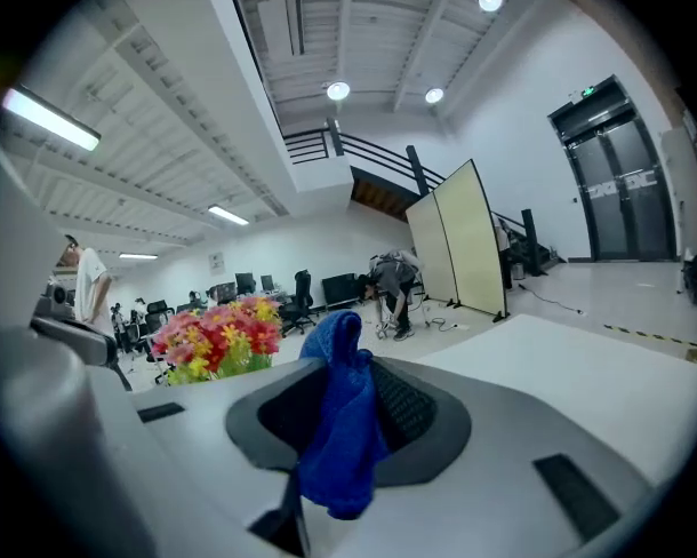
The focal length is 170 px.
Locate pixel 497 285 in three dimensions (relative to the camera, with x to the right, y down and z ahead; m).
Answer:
(1.634, 0.078, 1.536)

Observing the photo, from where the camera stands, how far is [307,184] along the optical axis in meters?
2.871

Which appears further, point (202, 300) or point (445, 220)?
point (202, 300)

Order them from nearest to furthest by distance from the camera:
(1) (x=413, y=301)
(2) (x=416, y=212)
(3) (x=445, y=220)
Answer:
(3) (x=445, y=220), (2) (x=416, y=212), (1) (x=413, y=301)

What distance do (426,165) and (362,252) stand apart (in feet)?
10.551

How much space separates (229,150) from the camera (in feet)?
5.678

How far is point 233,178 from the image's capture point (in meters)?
2.335

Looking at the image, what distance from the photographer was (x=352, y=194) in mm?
4052

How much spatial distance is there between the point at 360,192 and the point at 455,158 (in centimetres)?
352.4

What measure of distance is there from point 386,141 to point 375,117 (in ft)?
3.406

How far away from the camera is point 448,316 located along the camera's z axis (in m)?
2.124

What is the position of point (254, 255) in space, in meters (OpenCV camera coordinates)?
(-2.403, -0.588, 4.054)

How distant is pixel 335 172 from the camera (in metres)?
2.910

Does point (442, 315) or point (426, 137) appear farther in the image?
point (426, 137)

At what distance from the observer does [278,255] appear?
413.8 cm

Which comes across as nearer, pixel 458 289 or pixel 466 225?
pixel 466 225

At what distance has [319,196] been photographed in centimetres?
322.2

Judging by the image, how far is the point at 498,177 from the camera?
3303 mm

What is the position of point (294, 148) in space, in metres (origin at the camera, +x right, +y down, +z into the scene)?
(-1.110, -2.644, 2.891)

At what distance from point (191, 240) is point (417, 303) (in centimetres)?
596.4

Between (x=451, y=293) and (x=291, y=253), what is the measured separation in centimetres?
360.2

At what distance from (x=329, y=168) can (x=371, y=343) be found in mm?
3065

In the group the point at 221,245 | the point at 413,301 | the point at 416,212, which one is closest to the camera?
the point at 416,212
